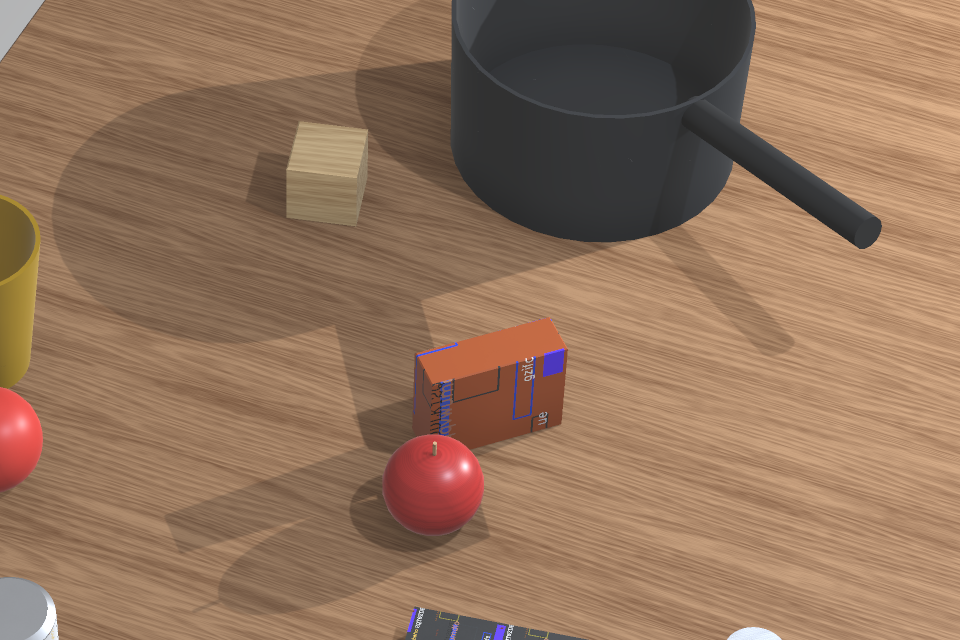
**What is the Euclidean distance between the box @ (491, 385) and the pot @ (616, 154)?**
approximately 0.20 m

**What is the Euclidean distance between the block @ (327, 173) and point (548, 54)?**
approximately 0.23 m

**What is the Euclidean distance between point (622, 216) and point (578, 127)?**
approximately 0.09 m

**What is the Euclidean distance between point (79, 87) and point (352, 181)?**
approximately 0.23 m

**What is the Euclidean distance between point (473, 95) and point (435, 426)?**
approximately 0.25 m

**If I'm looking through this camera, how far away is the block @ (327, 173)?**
approximately 2.08 m

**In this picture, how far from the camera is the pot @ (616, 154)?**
approximately 2.05 m

